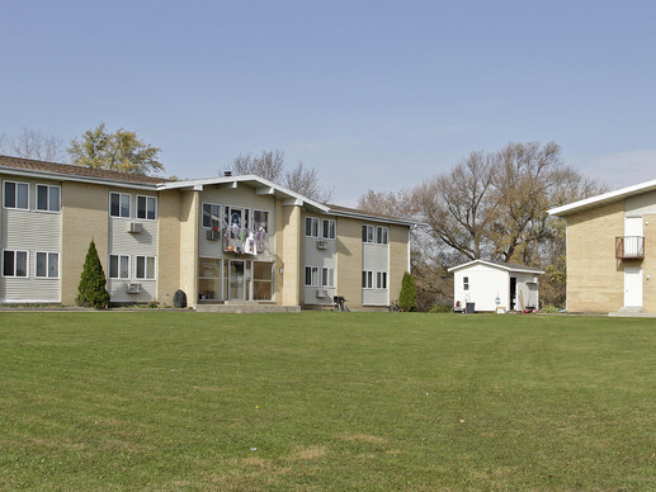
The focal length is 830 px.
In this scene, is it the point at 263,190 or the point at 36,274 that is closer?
the point at 36,274

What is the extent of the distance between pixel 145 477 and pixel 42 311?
79.9 feet

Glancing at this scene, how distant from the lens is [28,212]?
35507 millimetres

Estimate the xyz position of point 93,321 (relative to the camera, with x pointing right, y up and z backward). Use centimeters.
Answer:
(-677, -220, -2467)

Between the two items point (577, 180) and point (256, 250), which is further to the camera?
point (577, 180)

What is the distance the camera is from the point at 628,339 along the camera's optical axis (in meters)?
21.7

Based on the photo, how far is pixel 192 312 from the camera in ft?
110

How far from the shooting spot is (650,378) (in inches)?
532

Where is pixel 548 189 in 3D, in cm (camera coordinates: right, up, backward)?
(1667, 424, -6187)

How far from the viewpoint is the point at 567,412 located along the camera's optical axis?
10.2 m

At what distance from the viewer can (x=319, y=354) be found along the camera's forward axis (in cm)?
1688

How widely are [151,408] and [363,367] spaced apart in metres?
5.49

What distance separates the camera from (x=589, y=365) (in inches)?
607

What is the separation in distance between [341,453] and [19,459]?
282cm

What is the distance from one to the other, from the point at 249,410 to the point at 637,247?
3339cm

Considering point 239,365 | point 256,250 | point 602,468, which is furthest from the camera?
point 256,250

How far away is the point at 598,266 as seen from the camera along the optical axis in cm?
4082

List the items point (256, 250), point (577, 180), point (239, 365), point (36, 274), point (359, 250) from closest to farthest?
point (239, 365) → point (36, 274) → point (256, 250) → point (359, 250) → point (577, 180)

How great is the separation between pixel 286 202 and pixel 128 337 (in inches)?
1014

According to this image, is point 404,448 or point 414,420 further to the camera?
point 414,420

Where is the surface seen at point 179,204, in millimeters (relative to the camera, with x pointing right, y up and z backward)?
(-7106, 1982, -40781)

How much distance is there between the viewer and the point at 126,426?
29.3 feet

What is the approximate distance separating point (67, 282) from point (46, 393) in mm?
26145
